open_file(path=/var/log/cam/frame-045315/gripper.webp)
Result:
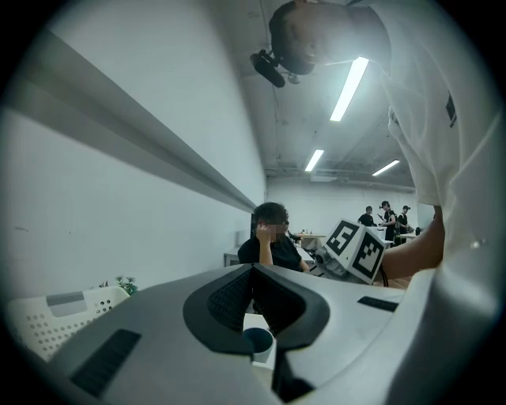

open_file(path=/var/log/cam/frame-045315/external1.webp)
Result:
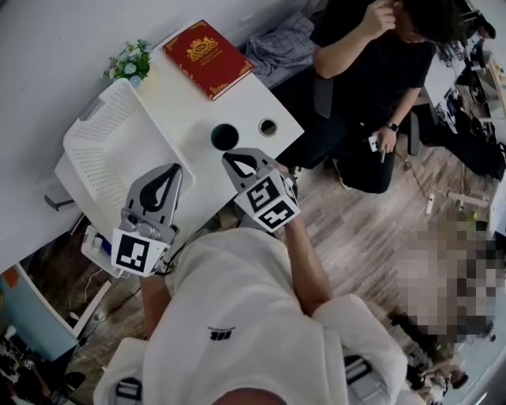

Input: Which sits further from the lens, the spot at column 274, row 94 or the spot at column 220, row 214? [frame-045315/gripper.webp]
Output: the spot at column 274, row 94
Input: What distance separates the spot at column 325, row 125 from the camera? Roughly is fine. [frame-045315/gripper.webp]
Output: 232 cm
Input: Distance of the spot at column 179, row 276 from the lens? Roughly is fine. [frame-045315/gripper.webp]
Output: 62 cm
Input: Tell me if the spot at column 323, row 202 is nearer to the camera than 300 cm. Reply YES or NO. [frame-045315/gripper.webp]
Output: NO
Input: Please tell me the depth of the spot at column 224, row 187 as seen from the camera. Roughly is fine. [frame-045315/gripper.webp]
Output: 130 cm
